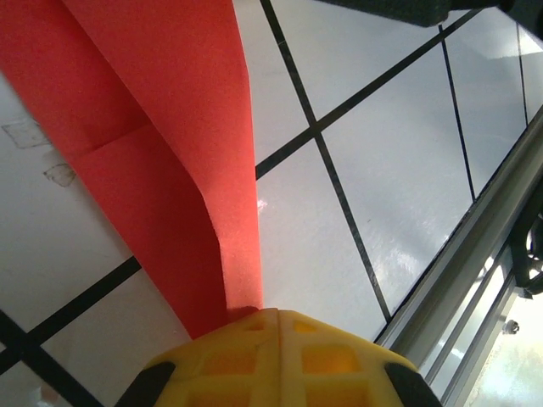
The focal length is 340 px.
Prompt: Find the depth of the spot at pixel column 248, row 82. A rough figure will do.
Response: 9 centimetres

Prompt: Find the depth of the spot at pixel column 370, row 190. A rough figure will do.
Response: 14 centimetres

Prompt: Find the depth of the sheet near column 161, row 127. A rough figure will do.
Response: 8 centimetres

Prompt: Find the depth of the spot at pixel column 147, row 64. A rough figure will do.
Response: 8 centimetres

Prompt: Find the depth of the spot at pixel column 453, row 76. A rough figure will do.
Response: 17 centimetres

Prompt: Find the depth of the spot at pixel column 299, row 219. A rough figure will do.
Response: 12 centimetres

